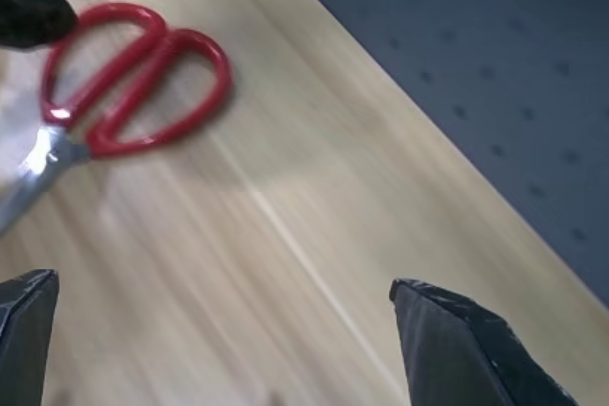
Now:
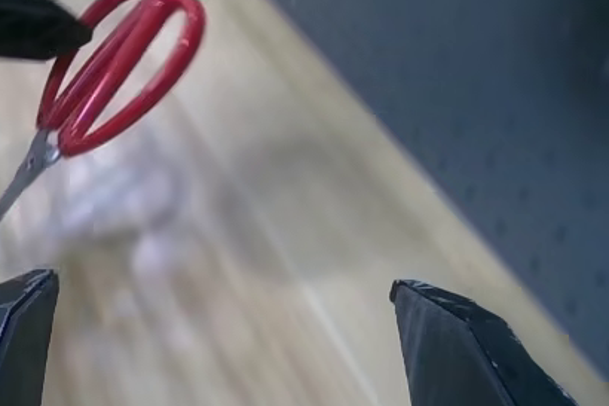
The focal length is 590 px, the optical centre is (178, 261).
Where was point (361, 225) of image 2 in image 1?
[296, 117]
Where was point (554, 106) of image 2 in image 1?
out of view
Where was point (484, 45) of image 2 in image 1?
out of view
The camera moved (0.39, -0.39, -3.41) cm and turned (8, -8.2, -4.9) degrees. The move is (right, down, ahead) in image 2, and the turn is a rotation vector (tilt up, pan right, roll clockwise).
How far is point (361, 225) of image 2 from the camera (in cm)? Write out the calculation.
Same point in image 1: (296, 117)
Lens distortion: small
Without the rotation = (296, 117) rotated by (-8, 8.2, 4.9) degrees = (392, 212)
Parallax in x = 392 - 361 = 31 px
Pixels from centre = 392 - 178 = 214 px
Depth = (focal length · move right - pixels from centre · move ahead) / parallax = (590 · 0.39 - 214 · (-3.41)) / 31 = (230.1 - (-729.74)) / 31 = 959.84 / 31 = 31.0 cm
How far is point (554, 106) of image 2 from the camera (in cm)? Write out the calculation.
Same point in image 1: out of view, so can't triangulate
Depth ≈ 23.6 cm
